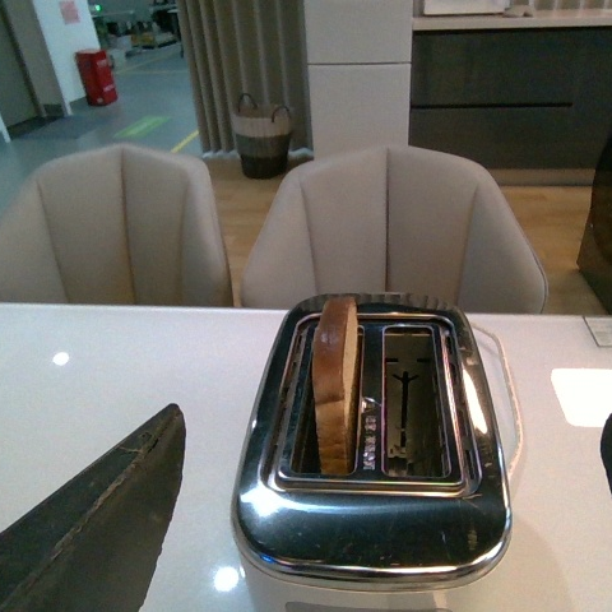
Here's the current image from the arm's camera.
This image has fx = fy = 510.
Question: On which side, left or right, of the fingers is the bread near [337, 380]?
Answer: Hmm, left.

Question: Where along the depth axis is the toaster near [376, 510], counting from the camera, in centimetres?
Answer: It's 26.1 centimetres away.

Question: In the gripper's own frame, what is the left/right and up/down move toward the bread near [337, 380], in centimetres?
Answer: Move 1.6 centimetres to the left and 11.4 centimetres down.

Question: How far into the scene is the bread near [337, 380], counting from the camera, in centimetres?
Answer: About 29.7 centimetres.

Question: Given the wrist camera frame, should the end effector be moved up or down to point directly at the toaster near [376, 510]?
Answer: In the picture, down.

